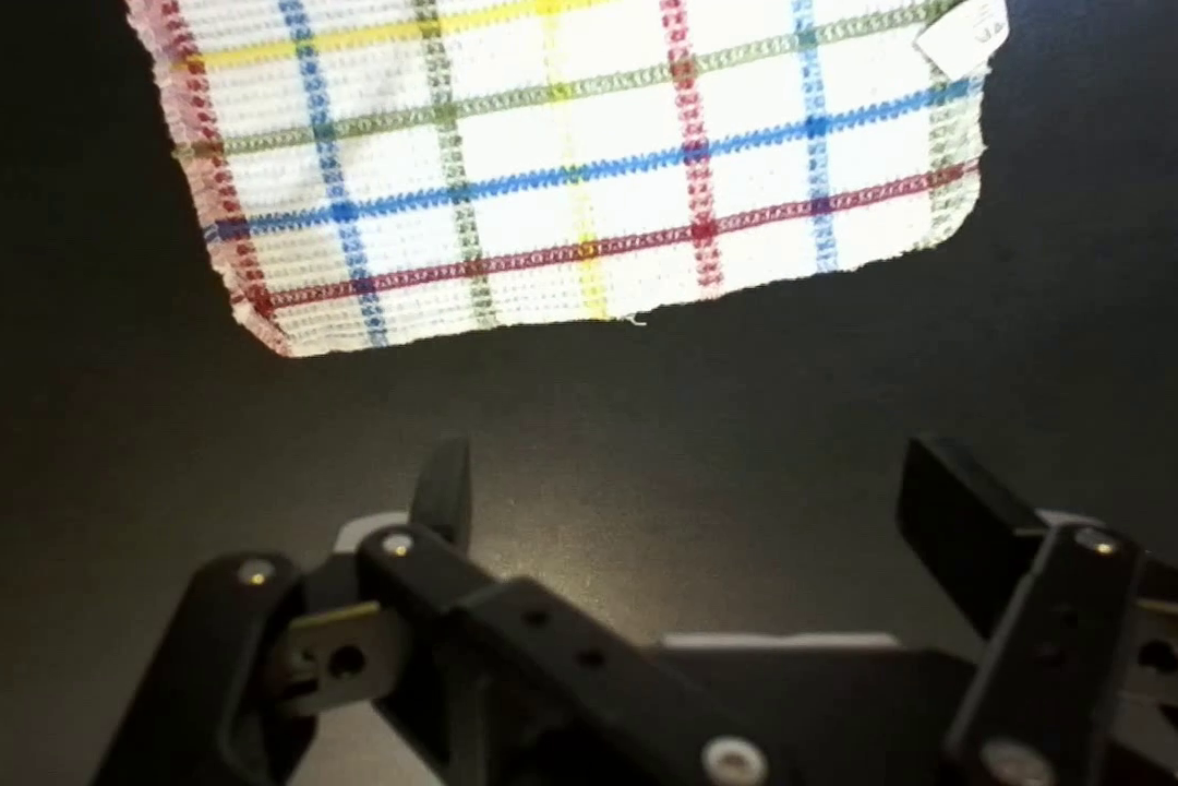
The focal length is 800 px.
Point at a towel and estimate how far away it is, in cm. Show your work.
Pixel: (579, 164)
Endpoints: (188, 179), (981, 179)
Size in the image = 981 − 188 = 793 px
Physical size ≈ 28.8 cm
Distance = focal length × physical size ÷ size in the image = 800 × 28.8 ÷ 793 = 29.1 cm
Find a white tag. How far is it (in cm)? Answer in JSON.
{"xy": [961, 39], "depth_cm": 26.7}
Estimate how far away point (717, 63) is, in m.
0.274
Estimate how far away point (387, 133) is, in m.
0.281
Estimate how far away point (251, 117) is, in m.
0.277
